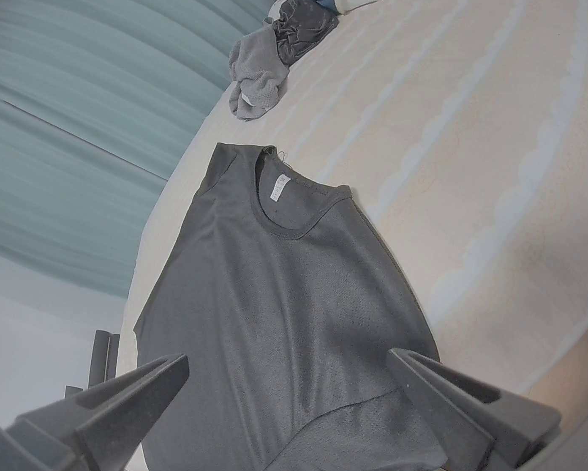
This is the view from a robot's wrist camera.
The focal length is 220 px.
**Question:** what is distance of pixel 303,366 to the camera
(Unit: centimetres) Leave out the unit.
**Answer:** 14

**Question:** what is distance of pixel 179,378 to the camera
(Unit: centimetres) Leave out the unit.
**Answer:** 8

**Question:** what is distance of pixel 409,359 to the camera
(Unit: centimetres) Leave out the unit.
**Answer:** 8

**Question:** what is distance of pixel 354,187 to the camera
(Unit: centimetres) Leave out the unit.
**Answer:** 18

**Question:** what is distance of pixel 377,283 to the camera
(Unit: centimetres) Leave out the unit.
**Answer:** 13

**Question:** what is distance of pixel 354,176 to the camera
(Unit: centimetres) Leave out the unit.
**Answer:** 18

